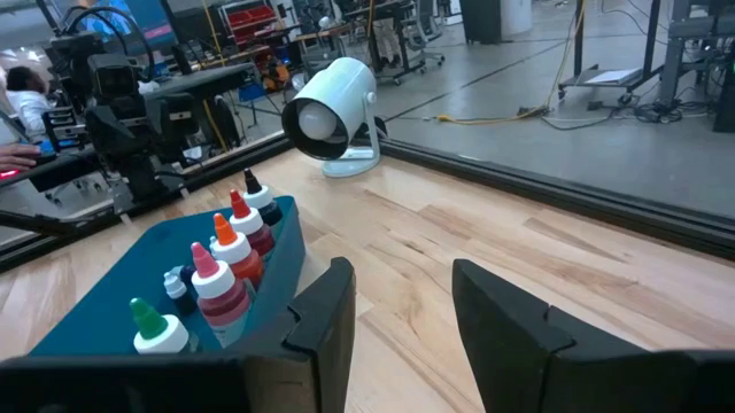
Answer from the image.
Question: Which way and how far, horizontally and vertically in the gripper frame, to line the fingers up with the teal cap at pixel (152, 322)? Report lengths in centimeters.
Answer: left 13.6 cm, then down 8.1 cm

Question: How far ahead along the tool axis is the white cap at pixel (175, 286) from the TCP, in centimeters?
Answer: 22.9 cm

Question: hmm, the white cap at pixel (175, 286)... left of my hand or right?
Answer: left

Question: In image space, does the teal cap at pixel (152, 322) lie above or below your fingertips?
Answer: below

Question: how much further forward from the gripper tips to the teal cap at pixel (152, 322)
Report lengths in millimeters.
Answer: 81 mm

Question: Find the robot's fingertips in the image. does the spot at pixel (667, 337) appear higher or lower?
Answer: lower

